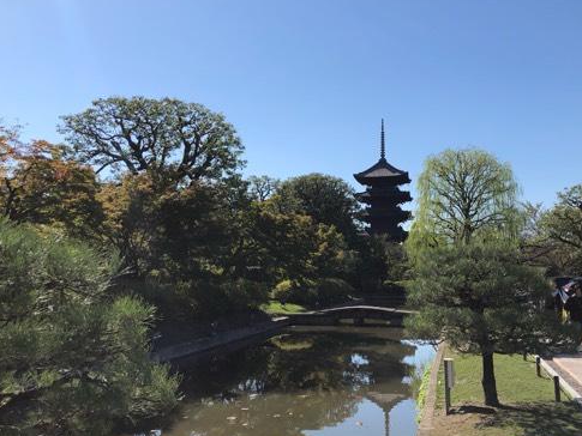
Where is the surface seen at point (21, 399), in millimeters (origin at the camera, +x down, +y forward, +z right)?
(1072, 3284, -1587)

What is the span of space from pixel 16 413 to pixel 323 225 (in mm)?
39641

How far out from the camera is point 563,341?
833cm

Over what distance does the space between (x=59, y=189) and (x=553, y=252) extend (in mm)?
32023

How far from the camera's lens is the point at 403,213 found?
58.7 meters

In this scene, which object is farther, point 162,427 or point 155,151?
point 155,151

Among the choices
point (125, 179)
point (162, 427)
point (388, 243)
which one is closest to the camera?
point (162, 427)

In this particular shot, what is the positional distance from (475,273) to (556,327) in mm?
1460

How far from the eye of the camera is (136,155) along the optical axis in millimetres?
31591

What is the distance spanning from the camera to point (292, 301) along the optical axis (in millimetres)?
40257

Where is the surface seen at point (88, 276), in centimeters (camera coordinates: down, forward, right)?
(34, 326, -119)

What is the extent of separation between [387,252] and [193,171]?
2427 centimetres

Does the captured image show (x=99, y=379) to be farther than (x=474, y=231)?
No

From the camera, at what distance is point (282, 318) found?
32278 mm

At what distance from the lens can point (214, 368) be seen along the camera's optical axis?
1892cm

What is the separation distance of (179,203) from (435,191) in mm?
12743

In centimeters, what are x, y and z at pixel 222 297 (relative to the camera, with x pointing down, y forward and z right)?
(364, 2483, -310)

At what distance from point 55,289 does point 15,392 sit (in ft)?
2.30

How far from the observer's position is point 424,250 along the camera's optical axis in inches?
374

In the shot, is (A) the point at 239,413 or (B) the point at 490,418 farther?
(A) the point at 239,413

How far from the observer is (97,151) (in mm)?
31647

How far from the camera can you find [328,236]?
4072cm

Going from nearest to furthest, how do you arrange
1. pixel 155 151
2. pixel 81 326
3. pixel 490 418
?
pixel 81 326, pixel 490 418, pixel 155 151
